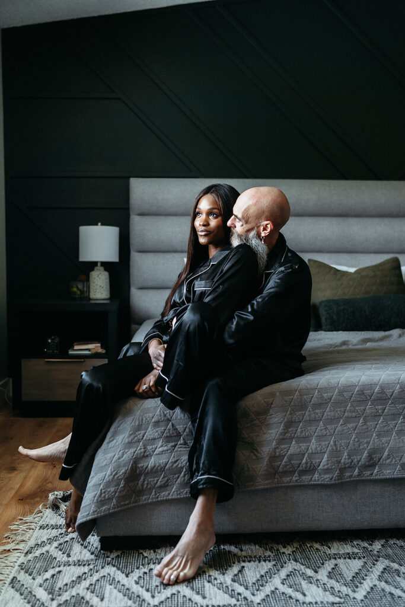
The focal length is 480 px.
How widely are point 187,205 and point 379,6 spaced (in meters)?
2.07

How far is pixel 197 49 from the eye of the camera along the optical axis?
3.54 metres

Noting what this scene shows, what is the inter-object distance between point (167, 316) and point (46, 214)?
6.18 feet

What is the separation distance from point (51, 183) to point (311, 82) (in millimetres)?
2062

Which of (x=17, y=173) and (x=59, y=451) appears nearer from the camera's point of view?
(x=59, y=451)

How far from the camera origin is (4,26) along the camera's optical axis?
342cm

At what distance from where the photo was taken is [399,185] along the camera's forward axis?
3521 mm

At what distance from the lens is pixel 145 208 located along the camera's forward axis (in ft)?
11.2

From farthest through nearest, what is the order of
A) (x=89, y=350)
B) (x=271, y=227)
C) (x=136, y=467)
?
(x=89, y=350) > (x=271, y=227) > (x=136, y=467)

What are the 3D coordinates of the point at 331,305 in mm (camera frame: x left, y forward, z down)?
(-752, 2811, 12)

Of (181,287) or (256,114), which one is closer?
(181,287)

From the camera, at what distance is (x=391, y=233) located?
3471 millimetres

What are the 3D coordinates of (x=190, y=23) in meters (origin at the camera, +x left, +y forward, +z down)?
(0.09, 3.52, -2.04)

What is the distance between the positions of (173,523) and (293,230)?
2364mm

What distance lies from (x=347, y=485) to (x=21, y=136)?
3.19m

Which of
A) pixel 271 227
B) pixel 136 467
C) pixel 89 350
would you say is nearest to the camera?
pixel 136 467

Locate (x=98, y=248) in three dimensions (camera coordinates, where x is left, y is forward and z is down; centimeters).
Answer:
(70, 324, -37)

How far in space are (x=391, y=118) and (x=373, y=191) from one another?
0.63m

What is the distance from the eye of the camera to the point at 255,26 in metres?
3.54

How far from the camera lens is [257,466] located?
1.55m

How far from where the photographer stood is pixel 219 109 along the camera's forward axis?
141 inches

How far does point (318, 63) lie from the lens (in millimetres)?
3586

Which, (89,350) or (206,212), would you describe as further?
(89,350)
